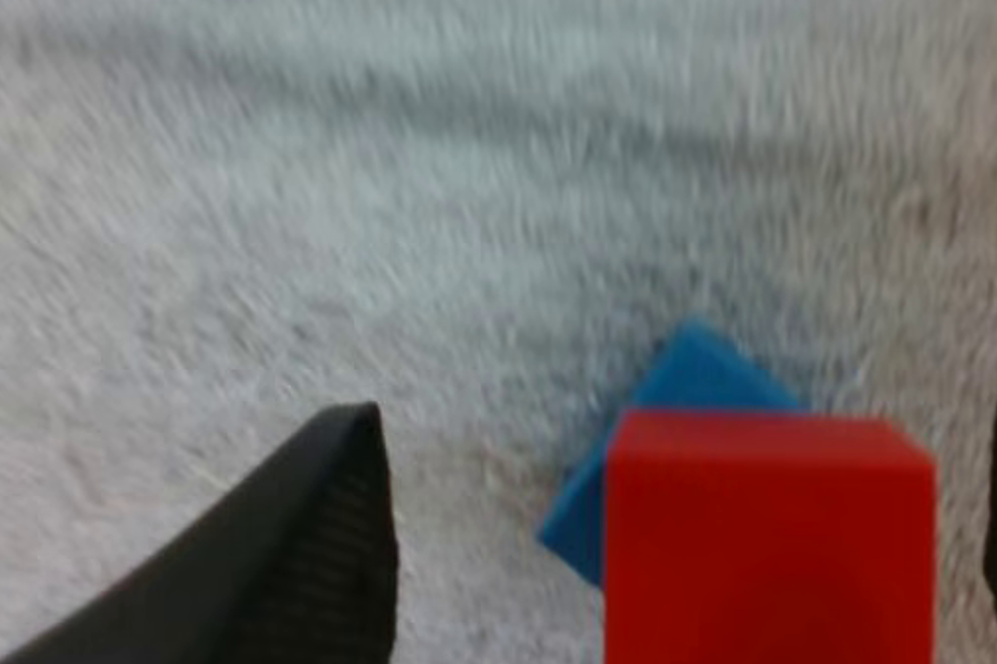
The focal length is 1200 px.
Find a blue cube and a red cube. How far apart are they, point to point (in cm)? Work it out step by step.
Blue cube: at (677, 378), depth ≈ 18.3 cm
Red cube: at (770, 548), depth ≈ 13.1 cm
Difference in the image plane ≈ 1.4 cm
Depth difference = 18.3 - 13.1 = 5.2 cm
Total distance = √(difference in the image plane² + depth difference²) = √(1.4² + 5.2²) = 5.4 cm
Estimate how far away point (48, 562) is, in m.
0.226
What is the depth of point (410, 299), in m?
0.223
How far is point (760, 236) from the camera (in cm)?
22.0
